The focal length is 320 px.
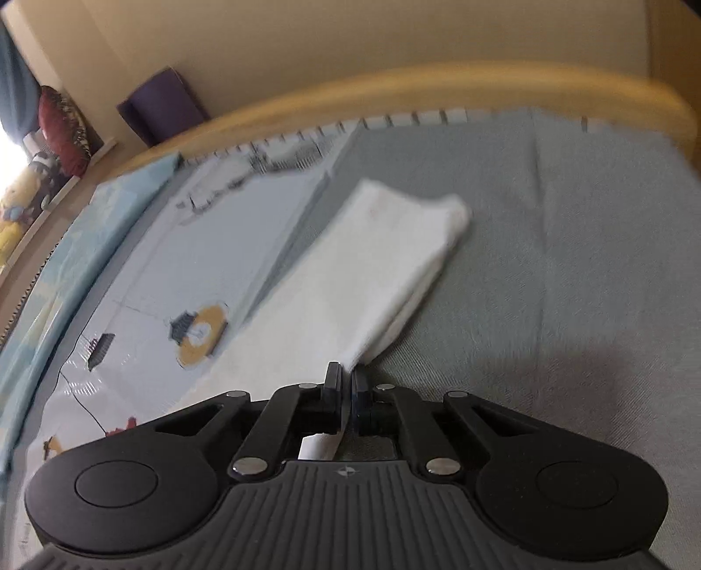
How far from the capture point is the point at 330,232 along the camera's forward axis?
0.813ft

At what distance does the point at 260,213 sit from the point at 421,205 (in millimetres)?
168

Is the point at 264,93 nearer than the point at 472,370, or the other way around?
the point at 472,370

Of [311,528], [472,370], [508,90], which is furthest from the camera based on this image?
[508,90]

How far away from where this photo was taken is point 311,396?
9.9cm

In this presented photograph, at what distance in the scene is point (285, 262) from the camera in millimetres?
255

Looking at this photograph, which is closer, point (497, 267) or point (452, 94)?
point (497, 267)

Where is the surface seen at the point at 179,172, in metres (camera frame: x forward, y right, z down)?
(0.538, -0.314, -0.237)

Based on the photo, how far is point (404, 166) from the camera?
0.268 metres

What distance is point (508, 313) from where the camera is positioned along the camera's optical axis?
0.526ft

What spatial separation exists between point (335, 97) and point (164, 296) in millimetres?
301

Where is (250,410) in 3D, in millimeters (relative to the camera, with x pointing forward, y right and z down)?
(86, -27, 32)

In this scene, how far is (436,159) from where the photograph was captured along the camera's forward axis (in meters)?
0.258

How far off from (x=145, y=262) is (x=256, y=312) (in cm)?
24.9

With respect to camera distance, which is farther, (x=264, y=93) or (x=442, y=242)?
(x=264, y=93)

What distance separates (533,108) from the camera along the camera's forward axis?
0.247 meters

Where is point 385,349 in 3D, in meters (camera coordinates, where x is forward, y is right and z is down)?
(0.177, 0.022, 0.029)

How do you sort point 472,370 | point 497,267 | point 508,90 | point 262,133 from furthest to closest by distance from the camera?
point 262,133, point 508,90, point 497,267, point 472,370

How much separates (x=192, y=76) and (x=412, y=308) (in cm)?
107.9

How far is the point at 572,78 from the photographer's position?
214mm

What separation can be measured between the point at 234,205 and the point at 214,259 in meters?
0.082

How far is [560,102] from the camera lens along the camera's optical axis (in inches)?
8.98

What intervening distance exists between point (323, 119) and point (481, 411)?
0.400 metres
